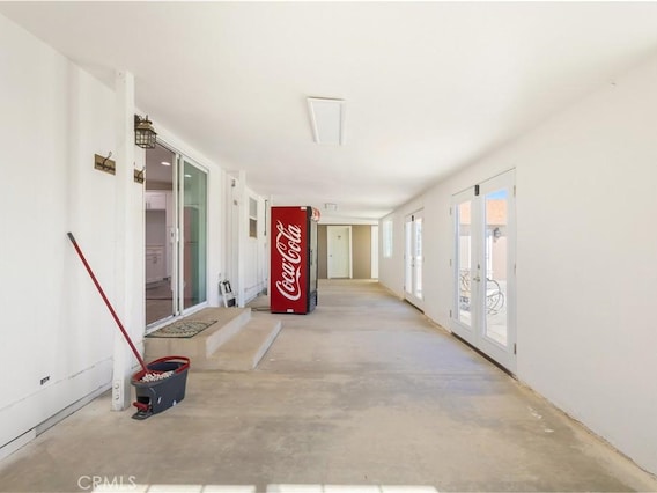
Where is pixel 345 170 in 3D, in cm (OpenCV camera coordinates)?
(25, -112, 489)

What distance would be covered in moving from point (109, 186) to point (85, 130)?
44 centimetres

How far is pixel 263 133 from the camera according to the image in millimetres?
3420

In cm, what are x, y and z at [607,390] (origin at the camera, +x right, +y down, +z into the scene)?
(178, 92, 207)

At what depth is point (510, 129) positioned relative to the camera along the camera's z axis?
117 inches

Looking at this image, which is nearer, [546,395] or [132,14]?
[132,14]

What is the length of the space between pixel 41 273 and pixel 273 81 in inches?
76.4

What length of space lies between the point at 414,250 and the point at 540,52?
5.79 metres

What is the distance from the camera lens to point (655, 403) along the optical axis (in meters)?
1.76

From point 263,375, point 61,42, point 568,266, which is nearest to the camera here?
point 61,42

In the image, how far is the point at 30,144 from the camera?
199 centimetres

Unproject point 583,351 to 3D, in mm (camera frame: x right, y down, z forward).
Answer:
(1791, 735, 2293)

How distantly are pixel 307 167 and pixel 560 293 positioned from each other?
3433 millimetres

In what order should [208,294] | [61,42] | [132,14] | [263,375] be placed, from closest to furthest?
[132,14], [61,42], [263,375], [208,294]

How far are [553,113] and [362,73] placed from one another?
1.63 m

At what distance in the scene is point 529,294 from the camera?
2.95 meters

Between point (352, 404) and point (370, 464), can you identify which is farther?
point (352, 404)

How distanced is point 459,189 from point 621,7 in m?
3.16

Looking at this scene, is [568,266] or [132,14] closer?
[132,14]

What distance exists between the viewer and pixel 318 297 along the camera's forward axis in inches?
326

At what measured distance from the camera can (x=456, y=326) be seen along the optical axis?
15.6 feet

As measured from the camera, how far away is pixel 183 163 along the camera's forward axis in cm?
402

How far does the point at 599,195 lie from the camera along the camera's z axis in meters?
2.16
